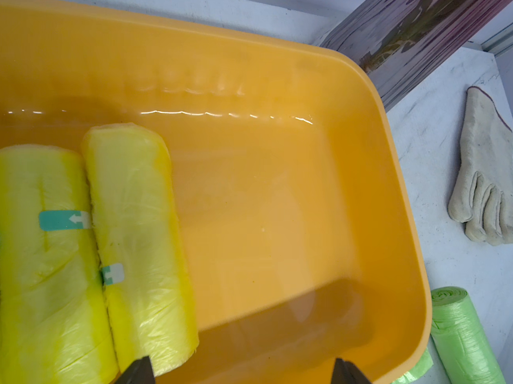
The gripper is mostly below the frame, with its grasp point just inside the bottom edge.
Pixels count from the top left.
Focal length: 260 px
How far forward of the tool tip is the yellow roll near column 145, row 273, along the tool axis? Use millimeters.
62 mm in the pointing direction.
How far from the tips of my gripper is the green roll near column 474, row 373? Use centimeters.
Distance is 31.4 cm.
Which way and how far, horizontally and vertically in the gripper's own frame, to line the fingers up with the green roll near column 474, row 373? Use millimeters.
Move 235 mm to the right and 169 mm down.
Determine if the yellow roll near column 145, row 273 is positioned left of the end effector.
Yes
